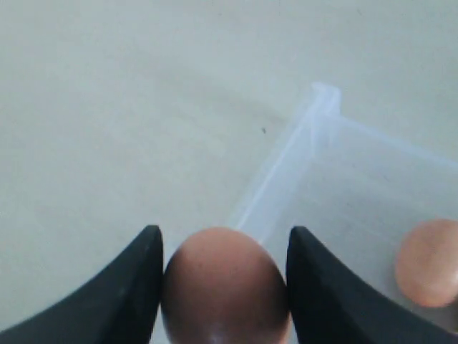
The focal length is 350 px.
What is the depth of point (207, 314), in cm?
9.2
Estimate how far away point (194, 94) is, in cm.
36.0
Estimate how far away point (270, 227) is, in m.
0.286
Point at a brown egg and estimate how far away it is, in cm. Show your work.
Pixel: (225, 288)
Opposite edges: (163, 285), (285, 285)
Apparent span = 285 - 163 = 122 px
True span ≈ 3.6 cm
Distance = focal length · true span / apparent span = 350 · 3.6 / 122 = 10.3 cm
